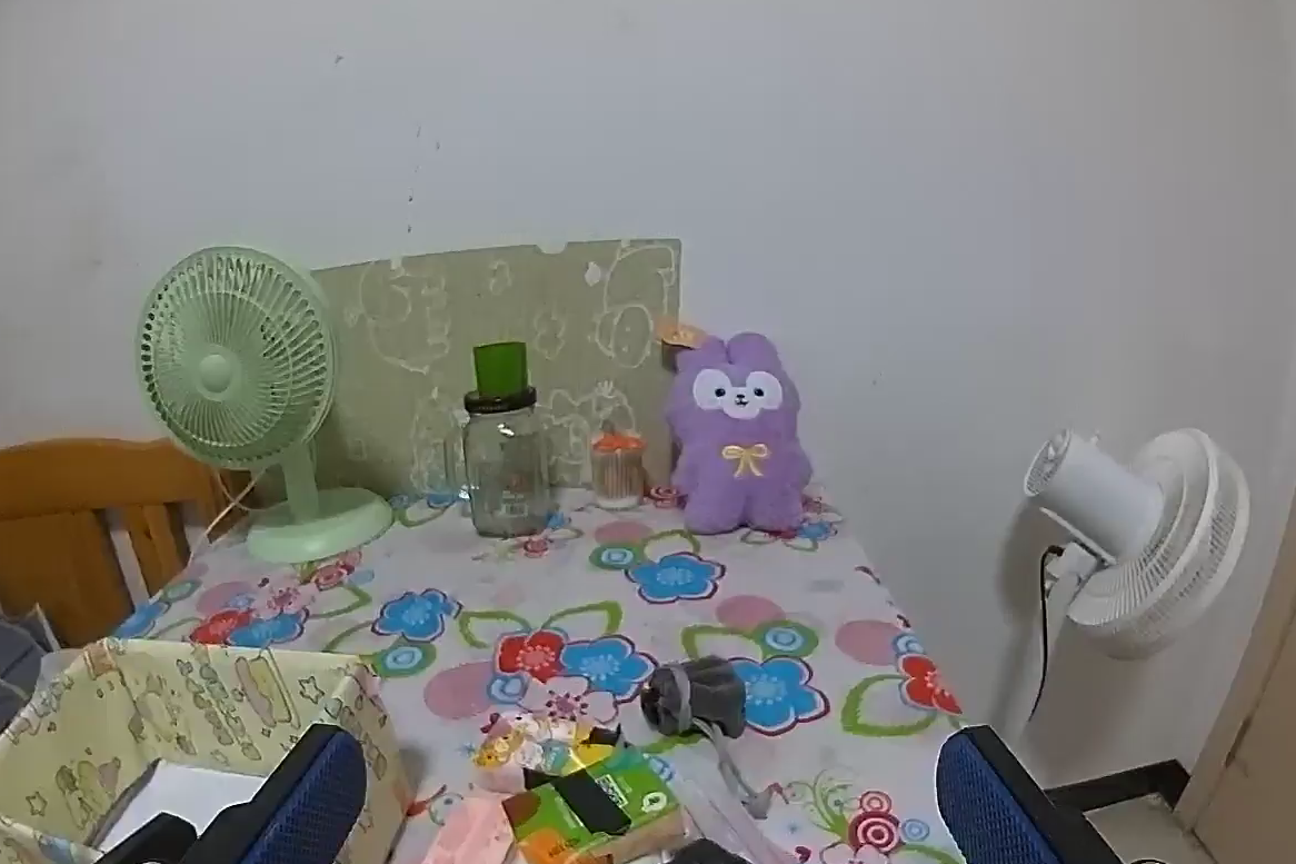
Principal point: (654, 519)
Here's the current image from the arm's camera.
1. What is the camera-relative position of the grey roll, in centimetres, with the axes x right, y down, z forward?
(2.5, 9.3, 38.5)
